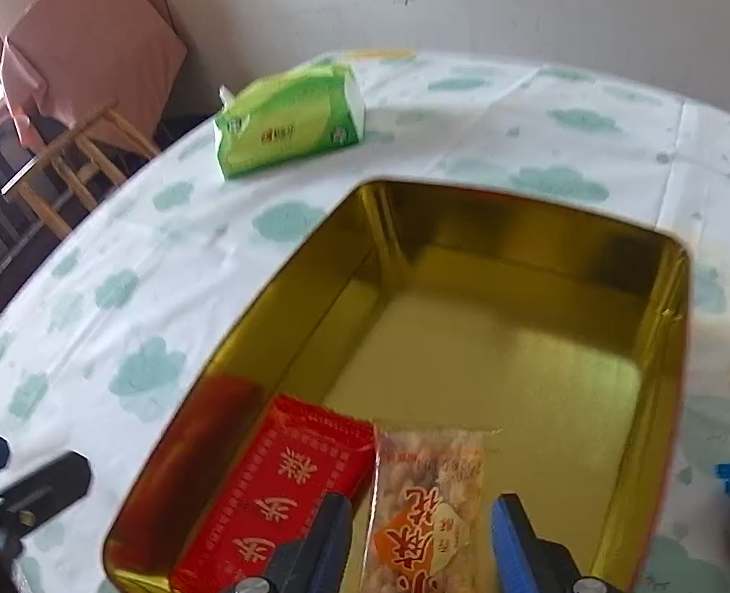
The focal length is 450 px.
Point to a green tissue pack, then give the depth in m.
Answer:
(290, 128), 0.371 m

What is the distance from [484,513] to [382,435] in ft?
0.173

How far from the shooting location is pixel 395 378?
0.213 m

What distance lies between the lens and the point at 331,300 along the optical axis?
9.70 inches

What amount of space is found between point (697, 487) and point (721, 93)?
42.74 inches

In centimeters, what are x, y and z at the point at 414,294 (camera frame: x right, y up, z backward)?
(2.7, 0.1, -24.5)

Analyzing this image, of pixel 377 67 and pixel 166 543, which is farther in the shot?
pixel 377 67

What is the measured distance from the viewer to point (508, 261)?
9.40 inches

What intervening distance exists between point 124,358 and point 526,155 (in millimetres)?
331

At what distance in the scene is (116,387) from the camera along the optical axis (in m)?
0.264

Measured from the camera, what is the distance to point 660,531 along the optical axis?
128 millimetres

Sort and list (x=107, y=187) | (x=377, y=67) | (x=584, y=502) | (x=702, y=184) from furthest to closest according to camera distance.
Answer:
(x=107, y=187)
(x=377, y=67)
(x=702, y=184)
(x=584, y=502)

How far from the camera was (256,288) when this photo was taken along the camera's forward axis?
286 mm

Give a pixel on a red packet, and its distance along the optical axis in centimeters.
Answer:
(276,501), 16.7 centimeters

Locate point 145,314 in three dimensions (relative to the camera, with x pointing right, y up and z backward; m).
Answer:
(-0.165, -0.007, -0.306)

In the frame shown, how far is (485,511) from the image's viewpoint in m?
0.159

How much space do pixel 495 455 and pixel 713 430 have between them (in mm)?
105

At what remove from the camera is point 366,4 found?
1235 millimetres

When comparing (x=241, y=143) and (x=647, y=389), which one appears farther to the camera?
(x=241, y=143)
